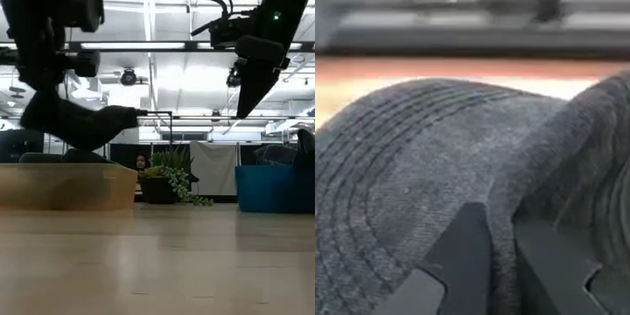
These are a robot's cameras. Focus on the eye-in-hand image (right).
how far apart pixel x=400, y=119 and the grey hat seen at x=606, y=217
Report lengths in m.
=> 0.059 meters.
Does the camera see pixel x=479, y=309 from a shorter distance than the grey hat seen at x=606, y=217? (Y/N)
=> Y.
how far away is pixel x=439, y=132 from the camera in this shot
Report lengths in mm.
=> 138 millimeters.
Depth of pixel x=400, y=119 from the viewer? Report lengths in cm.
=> 14.3 centimeters.
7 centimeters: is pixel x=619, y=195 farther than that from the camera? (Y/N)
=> Y.
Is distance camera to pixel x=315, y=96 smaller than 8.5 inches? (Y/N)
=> N.
